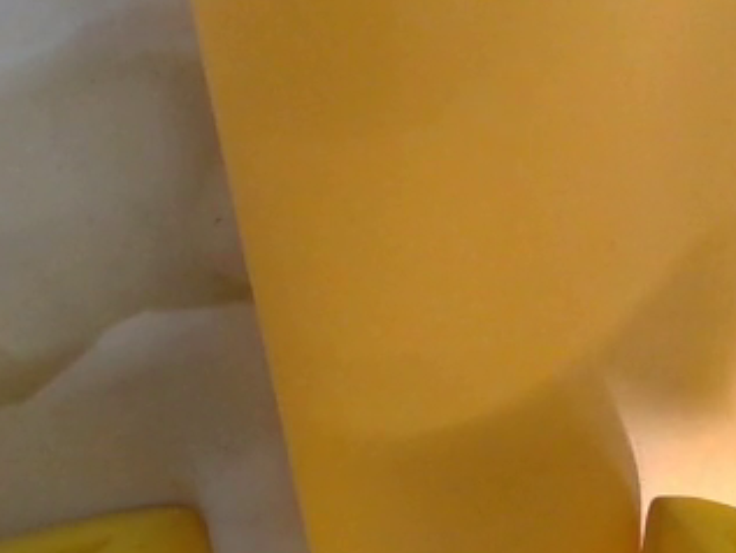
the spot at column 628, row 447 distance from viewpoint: 0.108 metres
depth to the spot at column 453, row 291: 0.089 metres
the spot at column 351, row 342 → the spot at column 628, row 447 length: 0.040 metres
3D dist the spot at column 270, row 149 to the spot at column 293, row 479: 0.036 metres
